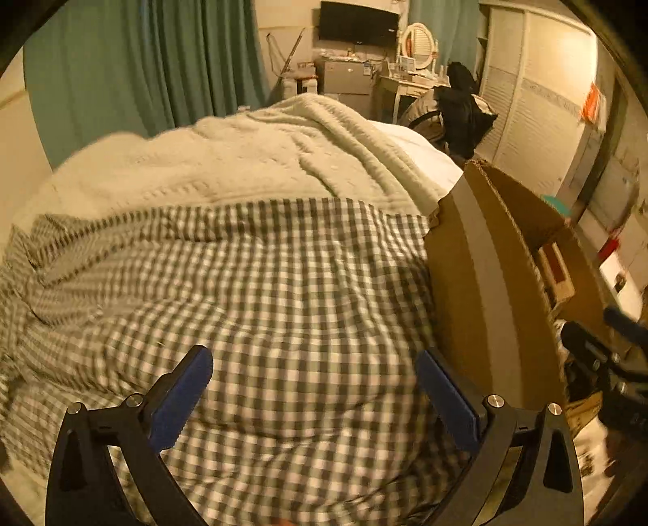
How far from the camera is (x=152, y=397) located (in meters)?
0.063

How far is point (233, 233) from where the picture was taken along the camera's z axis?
0.351 meters

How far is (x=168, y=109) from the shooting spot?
1.575m

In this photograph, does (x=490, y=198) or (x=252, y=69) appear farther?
(x=252, y=69)

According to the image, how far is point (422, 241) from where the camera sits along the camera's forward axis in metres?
0.359

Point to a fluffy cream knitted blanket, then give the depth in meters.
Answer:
(243, 162), 0.461 meters

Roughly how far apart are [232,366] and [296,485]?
0.125 m

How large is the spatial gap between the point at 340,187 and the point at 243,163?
0.216 m

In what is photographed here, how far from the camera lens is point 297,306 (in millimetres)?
282

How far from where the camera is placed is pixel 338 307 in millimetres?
274

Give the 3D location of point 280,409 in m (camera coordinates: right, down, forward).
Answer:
(-0.031, 0.119, 0.202)

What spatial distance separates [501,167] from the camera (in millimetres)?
1814

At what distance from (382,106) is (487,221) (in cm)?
232.2

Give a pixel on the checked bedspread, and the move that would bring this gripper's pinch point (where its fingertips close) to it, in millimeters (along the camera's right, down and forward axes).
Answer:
(251, 283), offset (-77, -27, 169)

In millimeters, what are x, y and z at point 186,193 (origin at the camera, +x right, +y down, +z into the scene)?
(-222, -147, 377)

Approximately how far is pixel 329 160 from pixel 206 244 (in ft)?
0.920

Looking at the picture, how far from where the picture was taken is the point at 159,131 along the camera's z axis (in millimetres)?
1546

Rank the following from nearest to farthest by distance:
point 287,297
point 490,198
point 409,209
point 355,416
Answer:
1. point 490,198
2. point 355,416
3. point 287,297
4. point 409,209

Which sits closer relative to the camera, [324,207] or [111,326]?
[111,326]
